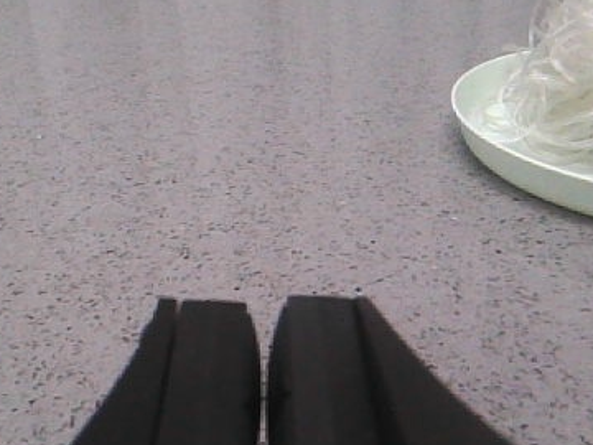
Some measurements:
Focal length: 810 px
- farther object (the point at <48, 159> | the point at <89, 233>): the point at <48, 159>
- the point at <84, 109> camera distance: 43 cm
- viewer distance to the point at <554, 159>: 33 cm
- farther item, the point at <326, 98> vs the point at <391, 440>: the point at <326, 98>
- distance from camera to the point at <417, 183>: 34 cm
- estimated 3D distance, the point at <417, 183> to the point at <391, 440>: 27 cm
